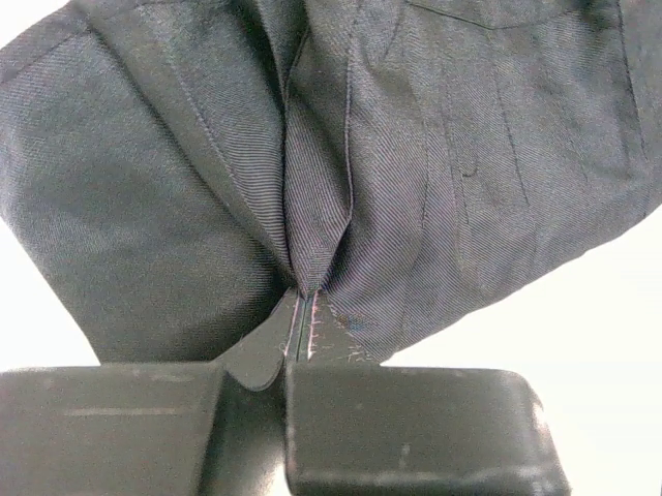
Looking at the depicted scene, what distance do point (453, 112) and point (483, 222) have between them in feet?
0.189

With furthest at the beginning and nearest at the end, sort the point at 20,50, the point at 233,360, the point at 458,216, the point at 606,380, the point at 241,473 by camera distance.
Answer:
the point at 606,380
the point at 458,216
the point at 20,50
the point at 233,360
the point at 241,473

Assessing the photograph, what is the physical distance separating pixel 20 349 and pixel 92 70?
4.51 inches

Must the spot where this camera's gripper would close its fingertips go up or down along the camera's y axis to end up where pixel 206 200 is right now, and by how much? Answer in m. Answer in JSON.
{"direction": "up", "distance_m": 0.036}

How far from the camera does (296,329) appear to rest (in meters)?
0.102

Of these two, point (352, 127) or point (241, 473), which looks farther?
point (352, 127)

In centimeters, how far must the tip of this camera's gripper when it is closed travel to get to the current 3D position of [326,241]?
2.2

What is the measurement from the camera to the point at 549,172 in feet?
0.746

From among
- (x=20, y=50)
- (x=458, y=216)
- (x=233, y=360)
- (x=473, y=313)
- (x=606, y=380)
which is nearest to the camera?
(x=233, y=360)

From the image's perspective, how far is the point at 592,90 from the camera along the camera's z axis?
24.0 centimetres

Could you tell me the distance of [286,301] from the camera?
0.127 m

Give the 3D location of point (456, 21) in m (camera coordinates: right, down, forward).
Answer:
(0.067, -0.116, 0.202)

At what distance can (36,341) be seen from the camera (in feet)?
0.543

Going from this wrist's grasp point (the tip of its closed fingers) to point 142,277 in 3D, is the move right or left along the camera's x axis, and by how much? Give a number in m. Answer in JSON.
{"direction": "left", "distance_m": 0.061}

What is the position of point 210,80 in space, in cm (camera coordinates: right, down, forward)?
(-4.2, -6.4, 14.9)

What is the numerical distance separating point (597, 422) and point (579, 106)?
0.266m

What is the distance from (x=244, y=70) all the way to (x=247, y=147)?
0.033m

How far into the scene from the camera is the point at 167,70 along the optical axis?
0.465ft

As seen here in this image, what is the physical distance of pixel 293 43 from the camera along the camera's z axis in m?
0.166

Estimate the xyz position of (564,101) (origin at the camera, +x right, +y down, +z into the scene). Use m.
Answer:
(0.140, -0.087, 0.233)

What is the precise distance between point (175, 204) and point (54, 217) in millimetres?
40

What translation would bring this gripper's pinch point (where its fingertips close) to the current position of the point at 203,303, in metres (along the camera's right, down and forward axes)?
(-0.040, 0.003, 0.003)

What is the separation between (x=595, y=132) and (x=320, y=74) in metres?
0.185

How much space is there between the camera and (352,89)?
0.513ft

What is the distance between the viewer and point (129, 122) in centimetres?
14.3

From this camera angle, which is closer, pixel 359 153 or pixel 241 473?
pixel 241 473
